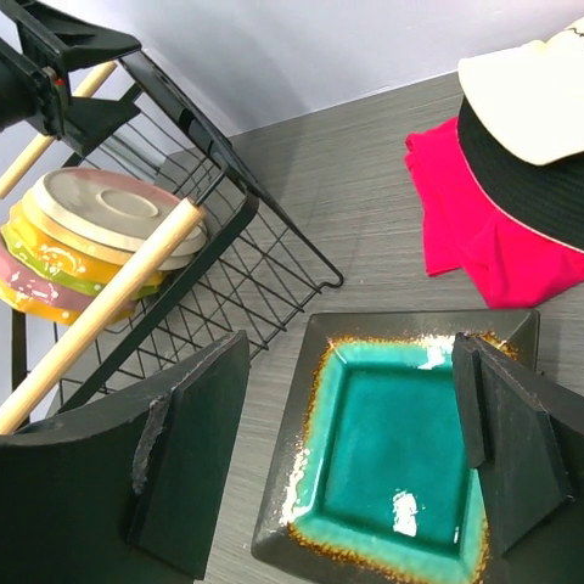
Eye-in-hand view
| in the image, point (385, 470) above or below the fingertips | below |
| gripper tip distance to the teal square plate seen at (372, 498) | 24.0 cm |
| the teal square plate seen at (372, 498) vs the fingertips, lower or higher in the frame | lower |
